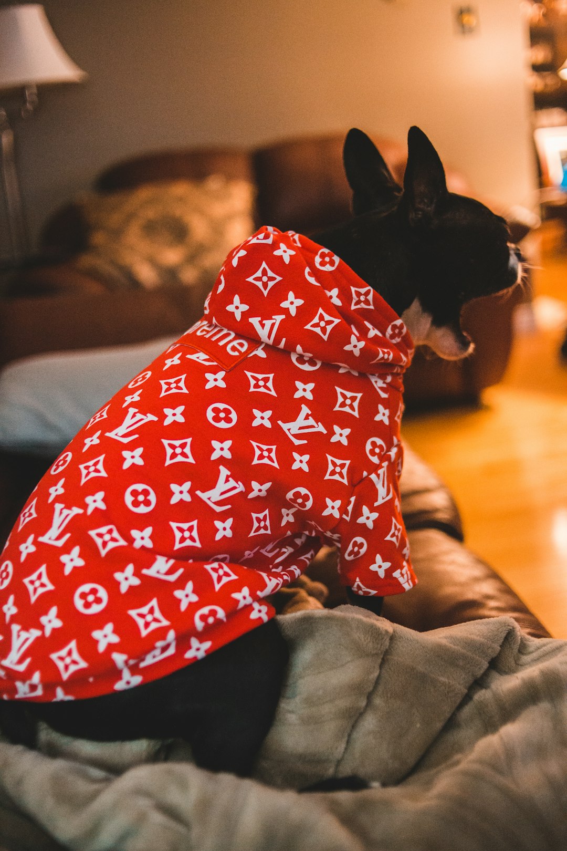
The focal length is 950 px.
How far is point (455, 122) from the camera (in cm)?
286.8
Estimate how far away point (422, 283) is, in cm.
100.1
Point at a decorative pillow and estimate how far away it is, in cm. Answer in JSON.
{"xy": [165, 232], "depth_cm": 231.5}
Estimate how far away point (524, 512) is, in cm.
156.4
